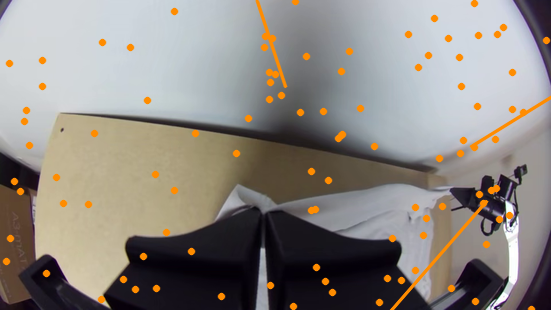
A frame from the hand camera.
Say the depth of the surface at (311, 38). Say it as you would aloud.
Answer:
one hundred forty-two millimetres
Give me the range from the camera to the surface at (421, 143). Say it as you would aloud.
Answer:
three hundred sixty-three millimetres
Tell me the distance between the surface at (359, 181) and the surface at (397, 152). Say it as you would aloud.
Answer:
one hundred eighty millimetres
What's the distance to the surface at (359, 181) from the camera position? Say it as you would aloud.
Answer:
three hundred thirty-six millimetres
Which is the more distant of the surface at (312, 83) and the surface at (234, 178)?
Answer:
the surface at (234, 178)
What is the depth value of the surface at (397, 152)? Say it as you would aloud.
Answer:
four hundred ten millimetres
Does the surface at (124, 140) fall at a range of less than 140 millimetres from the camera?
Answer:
nope
